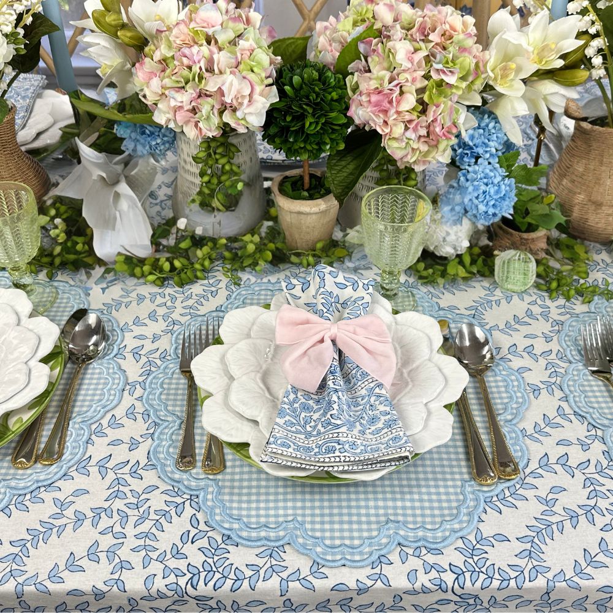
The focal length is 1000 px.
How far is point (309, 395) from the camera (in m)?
1.04
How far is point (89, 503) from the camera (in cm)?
99.8
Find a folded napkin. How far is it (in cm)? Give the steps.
Pixel: (336, 379)
Endpoints: (325, 267), (343, 469)
Size in the image = sqrt((343 - 325)**2 + (469 - 267)**2) = 203 px
Actual size ~ 21.0 cm
Depth = focal length * actual size / size in the image = 1000 * 21.0 / 203 = 103.4 cm
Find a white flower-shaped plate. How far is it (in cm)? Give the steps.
Pixel: (263, 386)
Endpoints: (199, 386), (466, 381)
Size in the image = sqrt((466 - 199)**2 + (386 - 381)**2) = 267 px
Actual size ~ 28.2 cm
Depth = focal length * actual size / size in the image = 1000 * 28.2 / 267 = 105.6 cm
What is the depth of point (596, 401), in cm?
109.8
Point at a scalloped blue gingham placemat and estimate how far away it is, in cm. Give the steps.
Pixel: (336, 509)
Endpoints: (149, 456), (511, 484)
Size in the image = sqrt((511 - 149)**2 + (484 - 456)**2) = 363 px
Actual size ~ 36.2 cm
Depth = focal length * actual size / size in the image = 1000 * 36.2 / 363 = 99.7 cm
